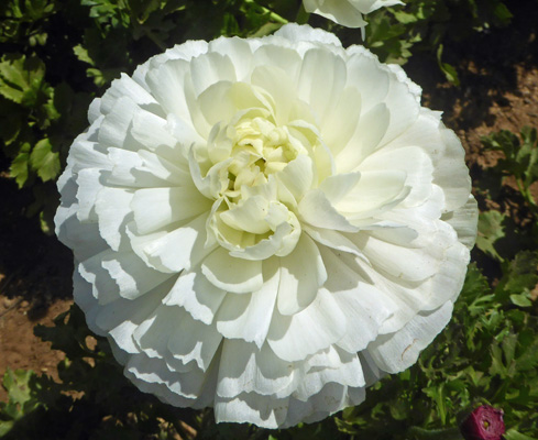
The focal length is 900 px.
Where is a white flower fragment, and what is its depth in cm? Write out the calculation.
Position in the image: (266, 226)
Endpoints: (58, 226), (474, 222)
Size in pixels = sqrt((474 - 58)**2 + (226 - 222)**2) = 416 px
True size ~ 11.0 cm
Distance from the camera = focal length * true size / size in pixels = 900 * 11.0 / 416 = 23.8 cm
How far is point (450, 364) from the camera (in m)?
0.300
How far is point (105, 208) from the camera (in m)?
0.233
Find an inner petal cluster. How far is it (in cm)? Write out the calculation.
Position in the image: (252, 176)
Endpoints: (250, 257), (254, 86)
Size in pixels = sqrt((254 - 250)**2 + (257 - 86)**2) = 171 px
True size ~ 4.5 cm
Distance from the camera = focal length * true size / size in pixels = 900 * 4.5 / 171 = 23.7 cm
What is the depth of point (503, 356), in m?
0.314
